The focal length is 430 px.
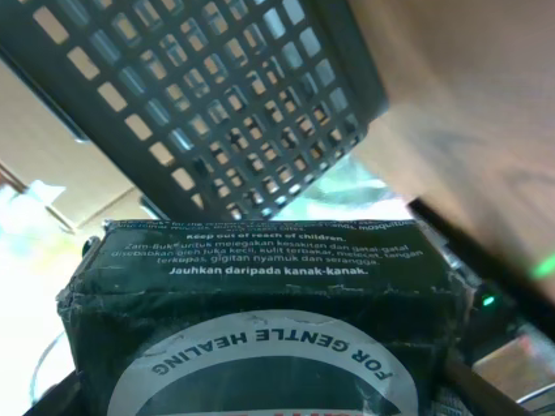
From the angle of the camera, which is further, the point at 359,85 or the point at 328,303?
the point at 359,85

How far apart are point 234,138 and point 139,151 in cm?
9.6

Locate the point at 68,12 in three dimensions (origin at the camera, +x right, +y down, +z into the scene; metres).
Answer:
(-0.167, -0.157, 0.329)

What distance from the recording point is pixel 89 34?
338 millimetres

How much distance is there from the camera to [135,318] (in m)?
0.062

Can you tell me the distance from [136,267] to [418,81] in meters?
0.375

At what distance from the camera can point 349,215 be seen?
1078 millimetres

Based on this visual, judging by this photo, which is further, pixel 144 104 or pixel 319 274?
pixel 144 104

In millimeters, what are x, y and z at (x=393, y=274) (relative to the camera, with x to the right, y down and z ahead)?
(18, 11, 69)

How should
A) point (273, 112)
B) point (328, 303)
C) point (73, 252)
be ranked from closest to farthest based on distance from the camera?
point (328, 303) → point (273, 112) → point (73, 252)

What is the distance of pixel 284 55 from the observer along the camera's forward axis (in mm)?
404

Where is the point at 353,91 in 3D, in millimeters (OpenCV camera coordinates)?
(80, -124, 463)

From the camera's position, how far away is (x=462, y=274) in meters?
0.524

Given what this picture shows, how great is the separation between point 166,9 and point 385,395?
13.83 inches

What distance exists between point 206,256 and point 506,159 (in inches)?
12.84

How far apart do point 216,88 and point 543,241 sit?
0.313 metres

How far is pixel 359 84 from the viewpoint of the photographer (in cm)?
46.1

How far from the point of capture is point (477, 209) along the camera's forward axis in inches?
17.93

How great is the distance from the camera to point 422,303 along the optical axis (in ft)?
0.215

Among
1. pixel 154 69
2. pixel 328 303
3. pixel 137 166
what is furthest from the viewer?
pixel 137 166

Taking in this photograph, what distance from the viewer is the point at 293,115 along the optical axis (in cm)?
44.6

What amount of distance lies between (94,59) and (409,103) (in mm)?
302

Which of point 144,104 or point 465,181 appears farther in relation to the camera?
point 465,181
